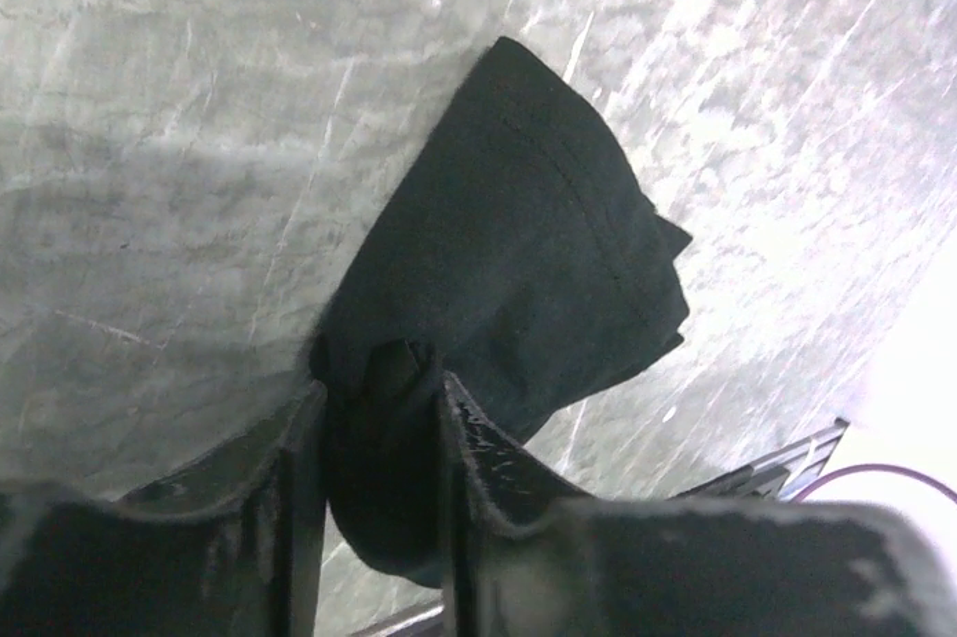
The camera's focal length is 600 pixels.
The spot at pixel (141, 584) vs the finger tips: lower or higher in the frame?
The spot at pixel (141, 584) is lower in the frame.
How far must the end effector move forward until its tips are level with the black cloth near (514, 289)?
1.3 in from the fingertips.
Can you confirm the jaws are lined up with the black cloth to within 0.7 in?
Nope
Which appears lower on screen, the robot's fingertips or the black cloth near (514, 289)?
In the picture, the robot's fingertips appear lower than the black cloth near (514, 289).
